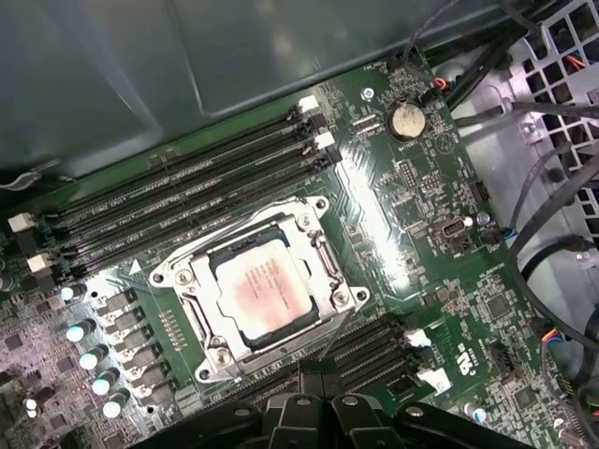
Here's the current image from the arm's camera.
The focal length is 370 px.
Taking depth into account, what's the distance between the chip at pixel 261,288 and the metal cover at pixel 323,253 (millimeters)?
38 mm
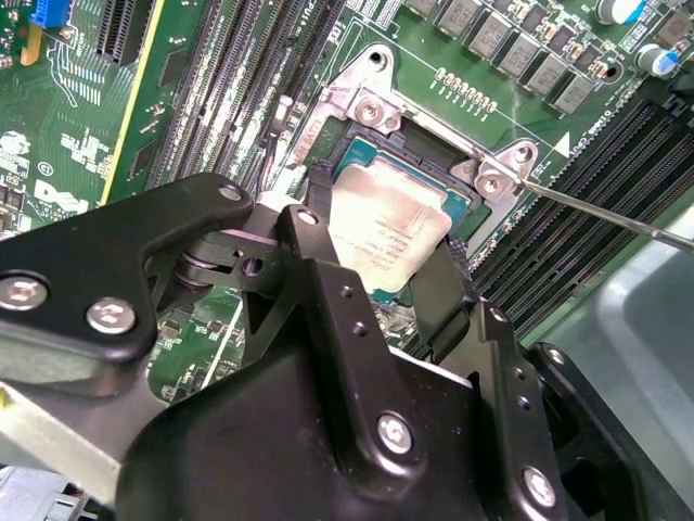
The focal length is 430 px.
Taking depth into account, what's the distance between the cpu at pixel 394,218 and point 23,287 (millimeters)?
104 mm
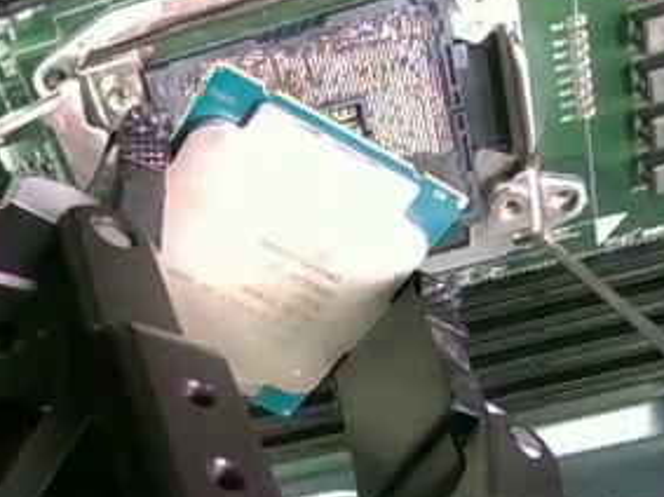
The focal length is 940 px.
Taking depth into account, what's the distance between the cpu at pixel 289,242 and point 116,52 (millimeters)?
62 mm
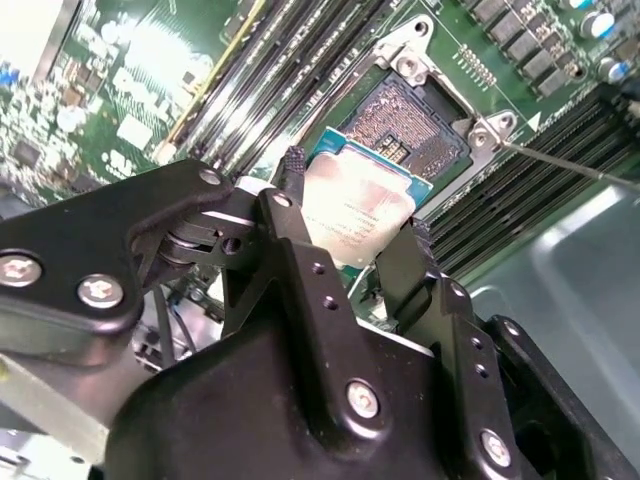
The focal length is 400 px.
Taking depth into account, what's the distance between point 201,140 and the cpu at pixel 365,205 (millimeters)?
84 mm
